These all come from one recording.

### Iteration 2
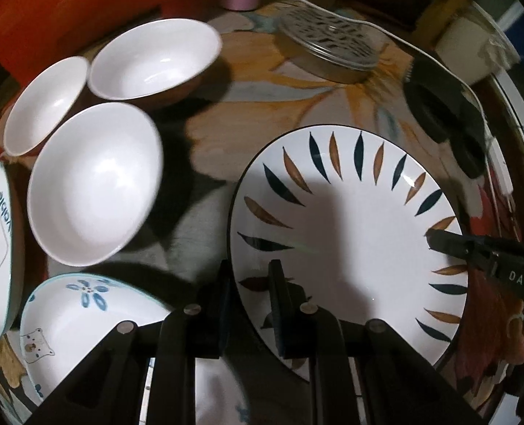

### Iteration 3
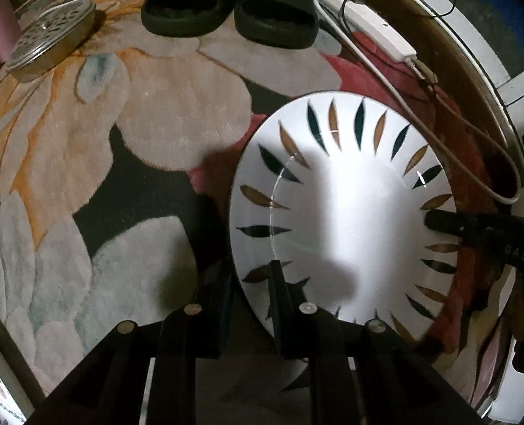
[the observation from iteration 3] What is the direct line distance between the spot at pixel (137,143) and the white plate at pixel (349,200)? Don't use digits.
sixteen centimetres

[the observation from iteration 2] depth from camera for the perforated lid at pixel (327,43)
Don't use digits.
nineteen centimetres

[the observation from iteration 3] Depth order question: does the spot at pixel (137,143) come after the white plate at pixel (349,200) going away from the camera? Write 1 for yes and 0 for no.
0

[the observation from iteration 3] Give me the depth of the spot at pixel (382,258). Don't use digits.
sixteen centimetres

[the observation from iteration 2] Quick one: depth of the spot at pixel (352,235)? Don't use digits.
sixteen centimetres

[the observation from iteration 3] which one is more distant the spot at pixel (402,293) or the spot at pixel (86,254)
the spot at pixel (402,293)

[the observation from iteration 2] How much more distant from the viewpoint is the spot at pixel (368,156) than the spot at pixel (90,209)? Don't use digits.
five centimetres

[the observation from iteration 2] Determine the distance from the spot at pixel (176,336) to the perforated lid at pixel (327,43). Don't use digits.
twenty-eight centimetres

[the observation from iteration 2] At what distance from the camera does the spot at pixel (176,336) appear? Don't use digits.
six centimetres

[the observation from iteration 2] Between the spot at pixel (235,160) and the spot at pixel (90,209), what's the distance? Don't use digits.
twelve centimetres

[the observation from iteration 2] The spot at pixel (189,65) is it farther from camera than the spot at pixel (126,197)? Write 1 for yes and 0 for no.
1

